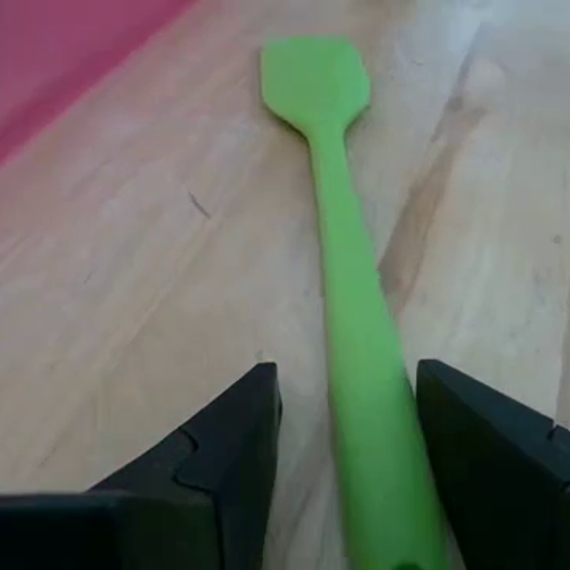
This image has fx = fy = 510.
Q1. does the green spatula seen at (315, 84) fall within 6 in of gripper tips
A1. yep

